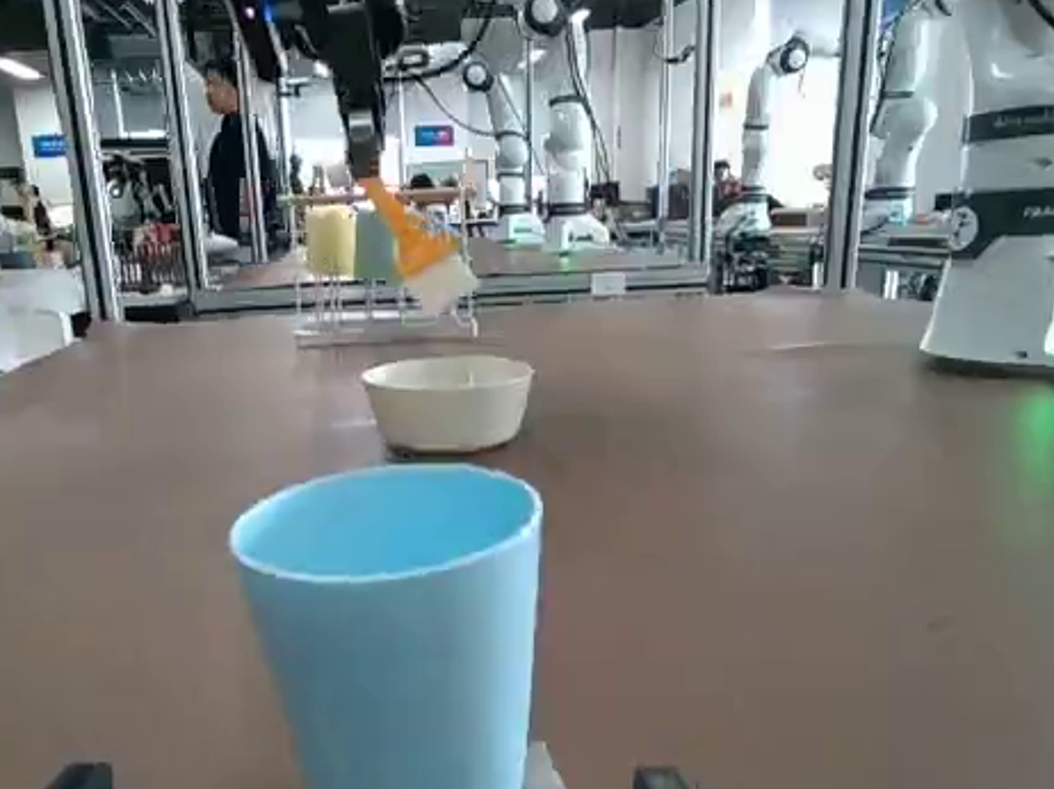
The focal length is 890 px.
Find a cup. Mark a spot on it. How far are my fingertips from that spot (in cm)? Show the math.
Where the fingertips would meet: at (379, 778), depth ~ 15.6 cm
Cup: at (386, 648), depth ~ 19.7 cm
Forward = object depth - fingertip depth = 19.7 - 15.6 = 4.1 cm
Right of the fingertips ~ -0.1 cm
Down from the fingertips ~ -1.6 cm
Straight-line distance = sqrt(forward**2 + right**2 + down**2) = sqrt(4.1**2 + (-0.1)**2 + (-1.6)**2) = 4.4 cm
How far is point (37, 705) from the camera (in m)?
0.308
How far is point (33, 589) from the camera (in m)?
0.406
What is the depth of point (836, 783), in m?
0.246
